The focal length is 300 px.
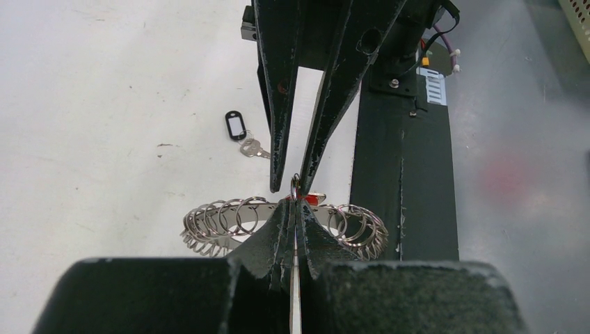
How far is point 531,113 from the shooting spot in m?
0.449

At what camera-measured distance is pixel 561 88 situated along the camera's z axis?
1.572 ft

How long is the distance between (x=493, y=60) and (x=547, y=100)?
0.102 m

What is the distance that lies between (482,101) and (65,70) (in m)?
0.590

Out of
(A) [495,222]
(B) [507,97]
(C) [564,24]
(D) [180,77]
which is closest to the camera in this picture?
(A) [495,222]

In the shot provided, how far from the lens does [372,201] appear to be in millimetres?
354

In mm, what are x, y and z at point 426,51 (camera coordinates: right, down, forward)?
(193, -181, 454)

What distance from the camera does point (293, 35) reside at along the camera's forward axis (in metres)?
0.114

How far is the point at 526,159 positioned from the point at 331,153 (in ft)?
0.890

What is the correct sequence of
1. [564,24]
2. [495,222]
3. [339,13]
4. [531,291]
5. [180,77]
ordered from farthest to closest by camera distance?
[564,24], [180,77], [495,222], [531,291], [339,13]

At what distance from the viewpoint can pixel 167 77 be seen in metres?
0.409

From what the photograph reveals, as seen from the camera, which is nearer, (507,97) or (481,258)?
(481,258)

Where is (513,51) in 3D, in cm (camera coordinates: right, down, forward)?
(36.5, -20.3, 50.9)

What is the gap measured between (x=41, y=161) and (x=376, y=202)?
1.260 ft

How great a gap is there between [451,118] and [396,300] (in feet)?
1.494

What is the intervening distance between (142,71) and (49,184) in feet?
0.601

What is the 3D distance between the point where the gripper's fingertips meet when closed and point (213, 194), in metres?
0.210

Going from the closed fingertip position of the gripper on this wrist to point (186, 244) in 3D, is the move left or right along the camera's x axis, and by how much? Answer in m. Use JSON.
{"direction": "left", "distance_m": 0.114}

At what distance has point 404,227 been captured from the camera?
0.343 metres

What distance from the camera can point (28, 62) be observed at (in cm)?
39.8

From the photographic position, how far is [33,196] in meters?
0.316

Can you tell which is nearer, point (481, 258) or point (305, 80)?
point (481, 258)

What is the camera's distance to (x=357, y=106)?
417 millimetres

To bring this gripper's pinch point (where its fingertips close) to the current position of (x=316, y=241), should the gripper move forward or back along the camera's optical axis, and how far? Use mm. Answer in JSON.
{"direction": "back", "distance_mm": 58}

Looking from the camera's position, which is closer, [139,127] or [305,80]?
[139,127]

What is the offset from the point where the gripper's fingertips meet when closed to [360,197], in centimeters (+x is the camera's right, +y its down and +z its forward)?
(7.4, 1.3, 20.5)

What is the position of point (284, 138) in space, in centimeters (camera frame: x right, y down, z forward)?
(-0.7, -1.5, 13.7)
